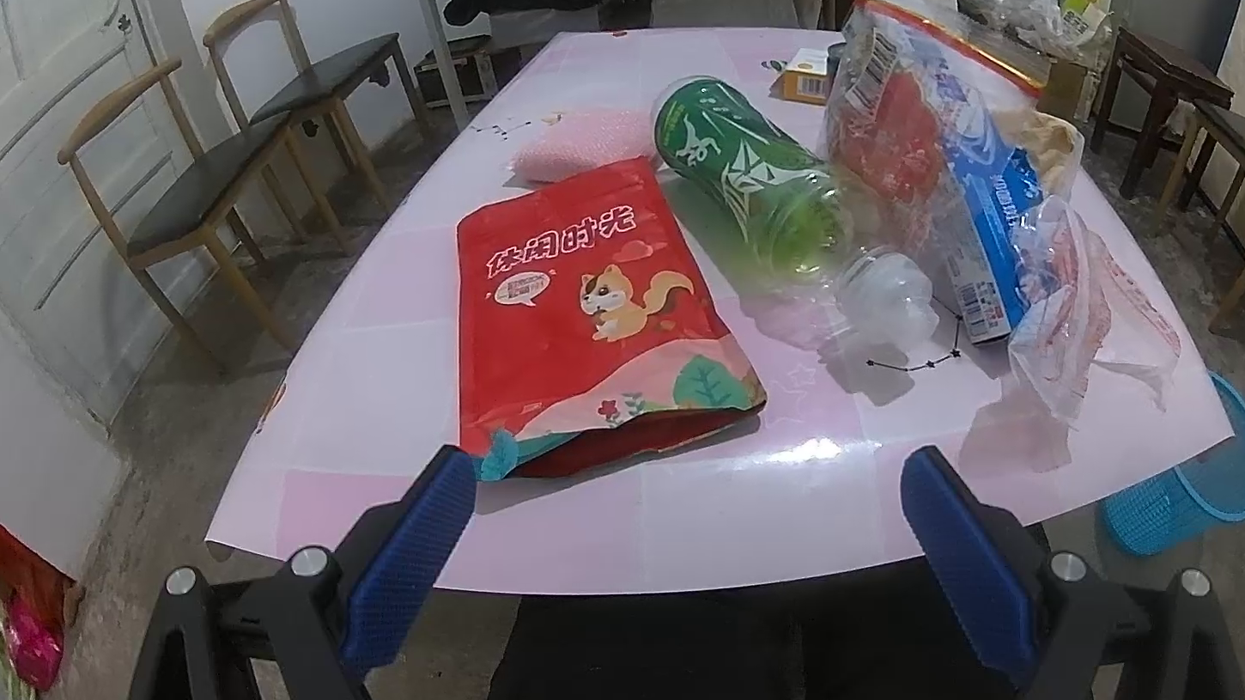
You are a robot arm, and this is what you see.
Prompt: For a two-finger grasp, how wide is the red snack pouch at column 598, row 349?
Response: 128 millimetres.

Prompt: Hey, which is nearer the camera, the green plastic bottle at column 713, row 136 or the red snack pouch at column 598, row 349?
Response: The red snack pouch.

